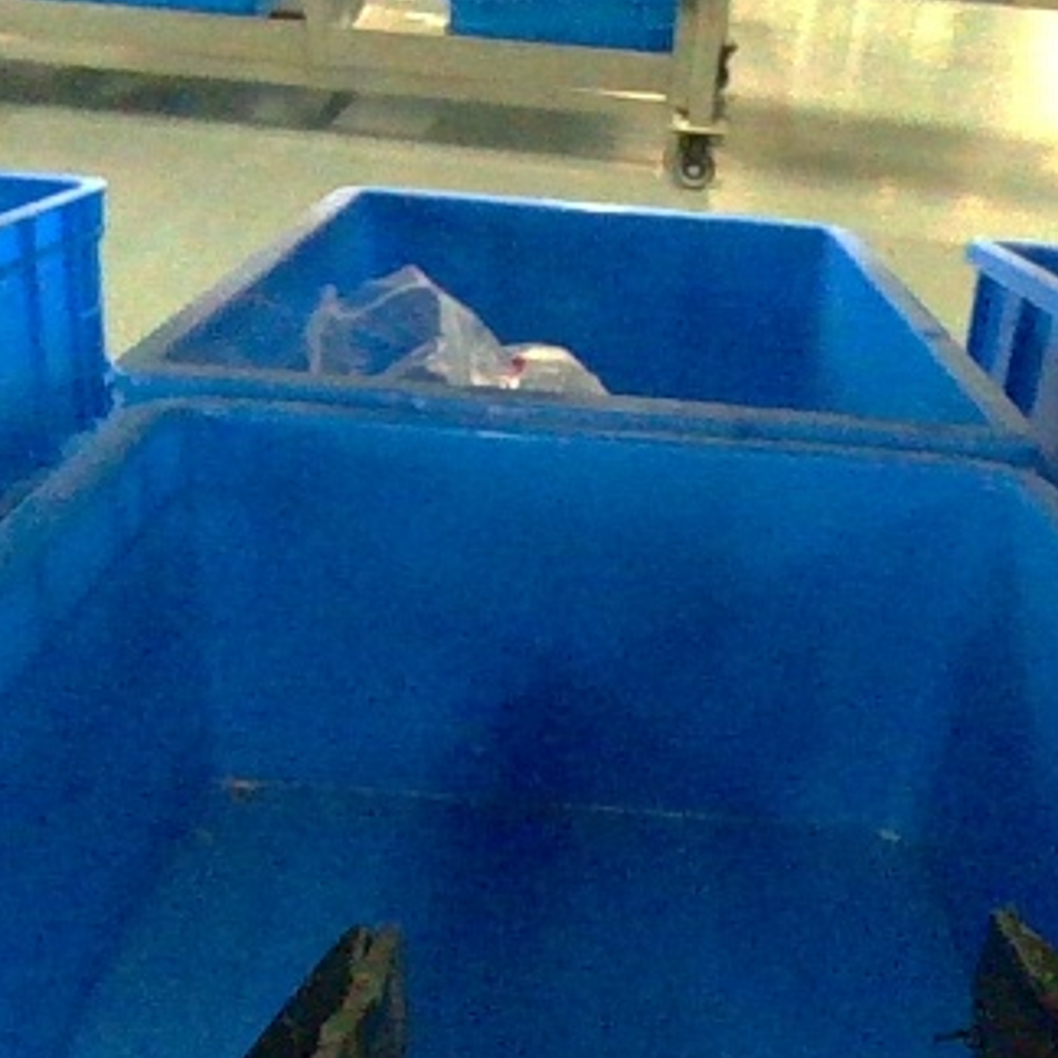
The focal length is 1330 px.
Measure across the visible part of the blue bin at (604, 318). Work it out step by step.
Physical span: about 34.4 cm
Edge pixels: (217, 290), (956, 344)
Span in the image = sqrt((956 - 217)^2 + (344 - 290)^2) = 741 px
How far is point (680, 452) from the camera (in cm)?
46.7
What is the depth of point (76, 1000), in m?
0.40
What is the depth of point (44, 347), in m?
0.81
